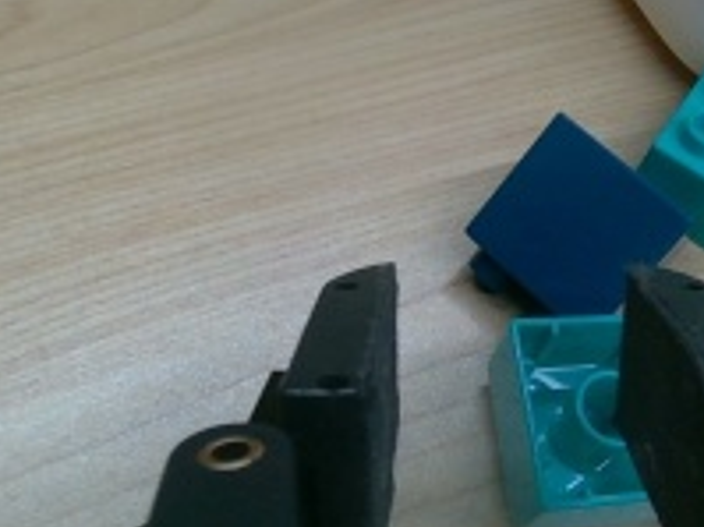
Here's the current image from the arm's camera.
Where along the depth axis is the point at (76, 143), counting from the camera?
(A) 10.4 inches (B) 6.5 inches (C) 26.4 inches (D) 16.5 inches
B
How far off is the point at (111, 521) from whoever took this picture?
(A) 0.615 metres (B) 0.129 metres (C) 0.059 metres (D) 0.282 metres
B
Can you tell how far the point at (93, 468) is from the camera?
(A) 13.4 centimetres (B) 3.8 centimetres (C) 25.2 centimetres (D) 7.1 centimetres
A
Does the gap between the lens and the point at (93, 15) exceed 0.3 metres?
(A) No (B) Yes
A
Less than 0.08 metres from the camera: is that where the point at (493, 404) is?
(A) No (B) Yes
A
